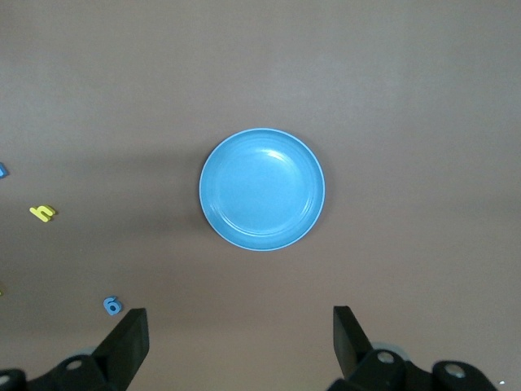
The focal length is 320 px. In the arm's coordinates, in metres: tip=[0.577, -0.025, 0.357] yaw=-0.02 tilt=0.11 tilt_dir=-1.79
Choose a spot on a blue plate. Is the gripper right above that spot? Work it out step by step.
Blue plate: pixel (263, 187)
Where the gripper would land: (257, 185)
Error right in the picture ≈ 0.008 m
Error up in the picture ≈ -0.003 m
Picture right, in the arm's axes = (cos(yaw), sin(yaw)) = (cos(-0.02), sin(-0.02)) = (1.000, -0.020)
Picture up, in the arm's axes = (-sin(yaw), cos(yaw)) = (0.020, 1.000)
Move = error right × picture right + error up × picture up = 0.008 × (1.000, -0.020) + (-0.003) × (0.020, 1.000) = (0.008, -0.003) m
New position = tip + move = (0.577, -0.025) + (0.008, -0.003) = (0.585, -0.028) m
Distance to move = √(0.008² + (-0.003)²) = 0.009 m
Lined up (within 0.02 m)? 0.009 < 0.02, so yes
